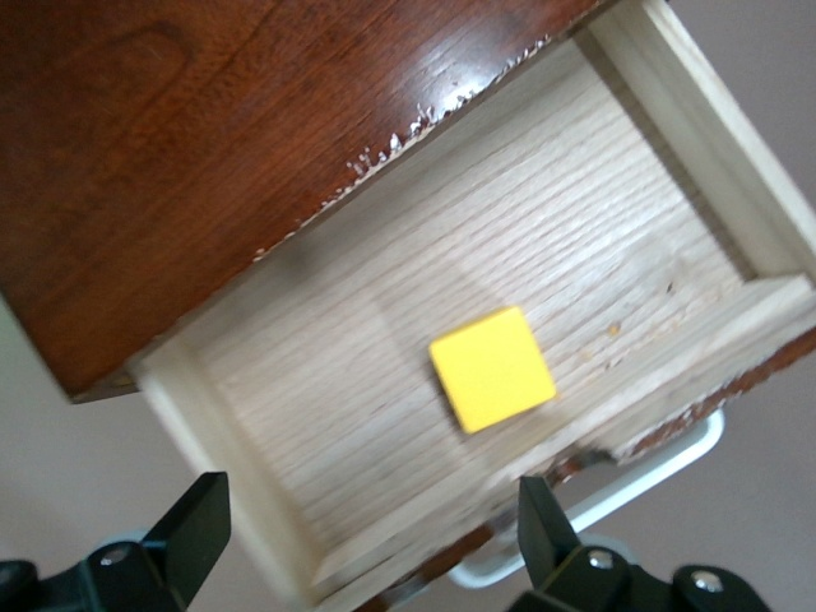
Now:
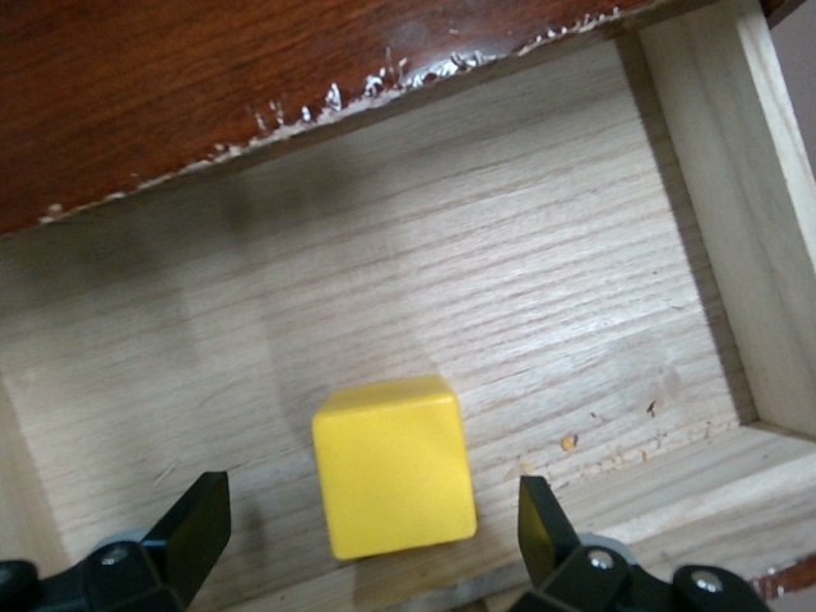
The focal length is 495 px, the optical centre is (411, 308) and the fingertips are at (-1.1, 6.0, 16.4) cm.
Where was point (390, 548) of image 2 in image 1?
[501, 417]
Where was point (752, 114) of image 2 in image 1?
[671, 59]
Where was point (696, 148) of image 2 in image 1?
[647, 90]
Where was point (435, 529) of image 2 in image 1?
[528, 398]
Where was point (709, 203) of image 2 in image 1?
[669, 126]
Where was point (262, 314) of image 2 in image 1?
[371, 297]
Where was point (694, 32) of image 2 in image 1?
[619, 15]
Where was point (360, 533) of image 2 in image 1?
[478, 414]
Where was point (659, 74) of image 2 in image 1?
[606, 45]
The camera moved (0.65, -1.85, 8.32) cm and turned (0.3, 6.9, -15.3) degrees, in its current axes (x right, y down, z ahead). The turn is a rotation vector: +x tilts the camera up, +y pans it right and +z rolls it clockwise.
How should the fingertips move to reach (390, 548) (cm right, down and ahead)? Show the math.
In image 1: (501, 417)
Lens distortion: small
Without the rotation = (501, 417) rotated by (-0.3, -6.9, 15.3) degrees = (409, 430)
Disparity in y = 430 − 548 = -118 px
Pixels from centre = 430 − 308 = 122 px
Depth = (focal length × move down − pixels from centre × move ahead) ÷ disparity = (495 × (-1.85) − 122 × 8.32) ÷ (-118) = (-915.75 − 1015.04) ÷ (-118) = -1930.79 ÷ (-118) = 16.4 cm
Right of the camera = (x − centre x) × depth ÷ focal length = (390 − 411) × 16.4 ÷ 495 = -0.7 cm
Down from the camera = (y − centre y) × depth ÷ focal length = (548 − 308) × 16.4 ÷ 495 = 8.0 cm
From the fingertips = (right, down, depth) − fingertips = (-0.7, 8.0, 16.4) − (-1.1, 6.0, 16.4) = (0.4, 2.0, 0.0) cm
Is that point where the fingertips would close? no
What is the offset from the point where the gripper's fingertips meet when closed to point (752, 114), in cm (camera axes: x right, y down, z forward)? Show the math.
In image 1: (671, 59)
Lens distortion: small
Without the rotation = (671, 59) rotated by (-0.3, -6.9, 15.3) degrees = (651, 142)
Disparity in x = 651 − 752 = -101 px
Pixels from centre = 651 − 411 = 240 px
Depth = (focal length × move right − pixels from centre × move ahead) ÷ disparity = (495 × 0.65 − 240 × 8.32) ÷ (-101) = (321.75 − 1996.8) ÷ (-101) = -1675.05 ÷ (-101) = 16.6 cm
Right of the camera ≈ 11.6 cm
Down from the camera ≈ -6.6 cm
From the fingertips = (right, down, depth) − fingertips = (11.6, -6.6, 16.6) − (-1.1, 6.0, 16.4) = (12.7, -12.6, 0.2) cm
Is that point where the fingertips would close? no
